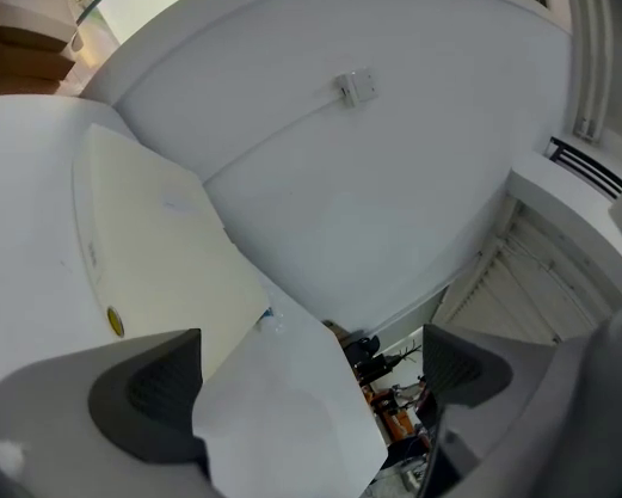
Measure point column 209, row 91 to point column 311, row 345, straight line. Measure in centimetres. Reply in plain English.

roughly 72.6cm

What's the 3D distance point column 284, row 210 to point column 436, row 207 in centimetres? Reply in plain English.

Looks like 73.6cm.

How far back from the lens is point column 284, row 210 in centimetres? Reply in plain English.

About 52.8cm from the camera.

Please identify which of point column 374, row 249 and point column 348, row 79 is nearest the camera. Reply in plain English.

Point column 348, row 79 is closest.

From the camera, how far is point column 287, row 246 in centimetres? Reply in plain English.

Around 62.0cm.

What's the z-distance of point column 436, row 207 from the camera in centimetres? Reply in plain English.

75.8cm from the camera.

